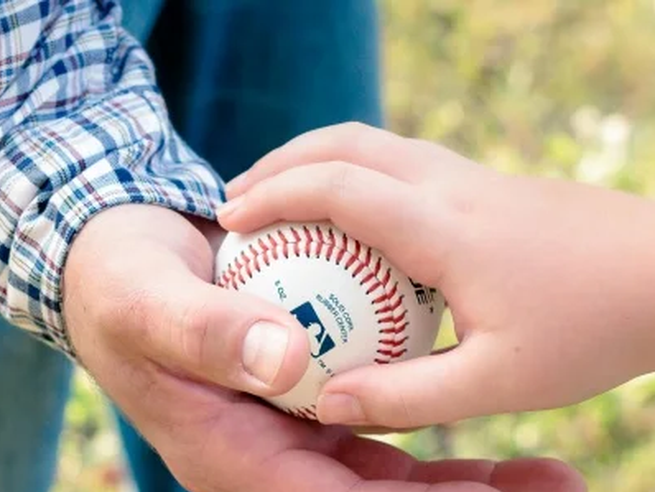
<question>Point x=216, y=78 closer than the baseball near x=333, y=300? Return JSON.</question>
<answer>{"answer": false}</answer>
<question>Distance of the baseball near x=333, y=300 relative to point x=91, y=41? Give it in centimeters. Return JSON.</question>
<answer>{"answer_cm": 12.0}</answer>
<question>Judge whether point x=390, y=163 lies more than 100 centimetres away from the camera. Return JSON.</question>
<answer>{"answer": false}</answer>
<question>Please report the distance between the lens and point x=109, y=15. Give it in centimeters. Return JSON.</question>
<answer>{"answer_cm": 61.2}</answer>
